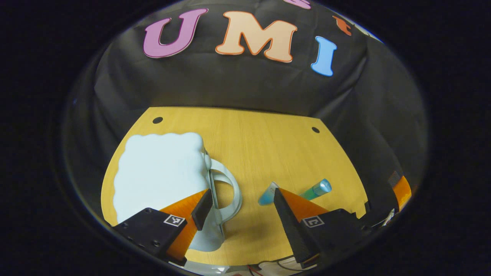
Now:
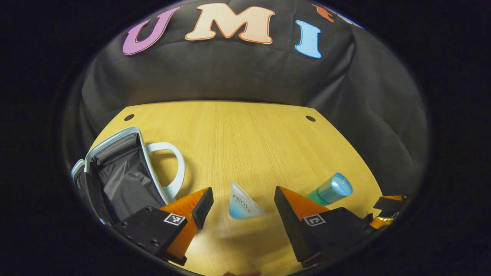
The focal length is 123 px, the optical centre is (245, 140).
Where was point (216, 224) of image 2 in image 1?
[251, 209]
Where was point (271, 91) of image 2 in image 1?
[285, 103]
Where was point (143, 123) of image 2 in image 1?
[174, 127]
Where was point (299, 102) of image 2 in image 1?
[307, 113]
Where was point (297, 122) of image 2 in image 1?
[304, 133]
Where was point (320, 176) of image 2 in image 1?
[318, 181]
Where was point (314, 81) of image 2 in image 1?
[323, 96]
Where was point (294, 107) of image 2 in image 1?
[302, 118]
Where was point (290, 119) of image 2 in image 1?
[298, 129]
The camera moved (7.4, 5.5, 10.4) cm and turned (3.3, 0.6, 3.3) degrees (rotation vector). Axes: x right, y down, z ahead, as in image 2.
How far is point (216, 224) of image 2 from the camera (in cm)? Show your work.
In image 1: (251, 209)
Lens distortion: too large to triangulate
Depth ≈ 16.1 cm
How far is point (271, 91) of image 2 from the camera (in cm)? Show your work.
In image 1: (285, 103)
Lens distortion: too large to triangulate
Depth ≈ 48.7 cm
